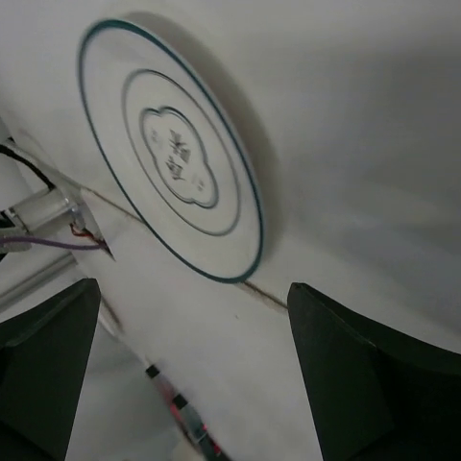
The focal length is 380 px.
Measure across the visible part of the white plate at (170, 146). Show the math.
Actual span ≈ 17.0 cm
Edge pixels: (95, 25), (249, 275)
Span in pixels = √((249 - 95)² + (275 - 25)²) = 294 px
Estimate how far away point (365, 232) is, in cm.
16.0
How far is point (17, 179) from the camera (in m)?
0.867
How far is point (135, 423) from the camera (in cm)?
107.5
